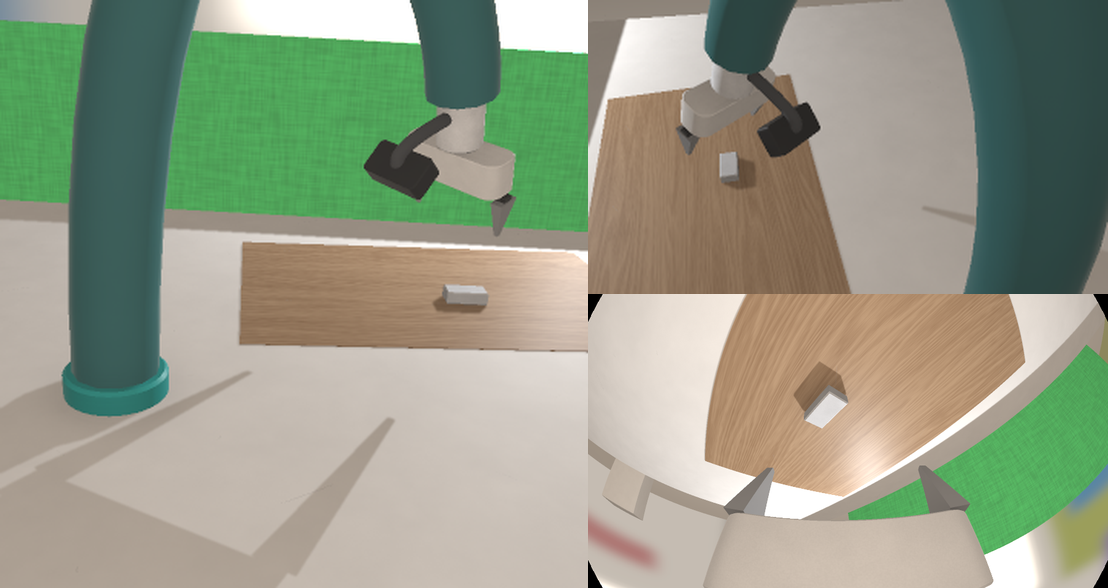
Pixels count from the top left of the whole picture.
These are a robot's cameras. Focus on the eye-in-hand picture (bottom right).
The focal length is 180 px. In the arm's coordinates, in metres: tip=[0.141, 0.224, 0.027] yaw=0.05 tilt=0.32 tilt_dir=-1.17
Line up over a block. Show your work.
Block: pixel (825, 406)
Where the gripper would land: (834, 386)
Error right in the picture ≈ -0.011 m
Error up in the picture ≈ -0.015 m
Picture right, in the arm's axes = (cos(yaw), sin(yaw)) = (cos(0.05), sin(0.05)) = (0.999, 0.050)
Picture up, in the arm's axes = (-sin(yaw), cos(yaw)) = (-0.050, 0.999)
Move = error right × picture right + error up × picture up = -0.011 × (0.999, 0.050) + (-0.015) × (-0.050, 0.999) = (-0.010, -0.016) m
Goal = tip + move = (0.141, 0.224) + (-0.010, -0.016) = (0.131, 0.208) m
Length of the move = √((-0.010)² + (-0.016)²) = 0.019 m
Lined up before moving (within 0.02 m)? 0.019 < 0.02, so yes
